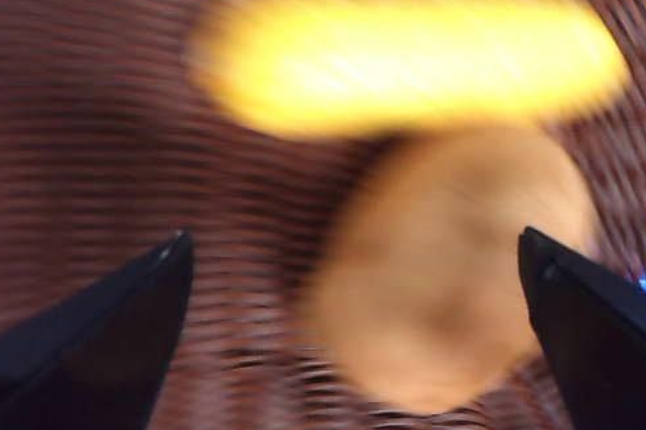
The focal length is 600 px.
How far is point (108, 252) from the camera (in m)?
0.19
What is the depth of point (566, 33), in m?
0.18
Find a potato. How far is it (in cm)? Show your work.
Pixel: (447, 267)
Edge pixels: (373, 400), (528, 127)
Span in pixels = sqrt((528 - 373)^2 + (400 - 127)^2) = 314 px
Actual span: about 9.6 cm
Depth = focal length * actual span / span in pixels = 600 * 9.6 / 314 = 18.3 cm
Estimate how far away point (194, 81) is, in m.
0.20
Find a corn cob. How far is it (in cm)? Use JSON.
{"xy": [406, 61], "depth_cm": 16.9}
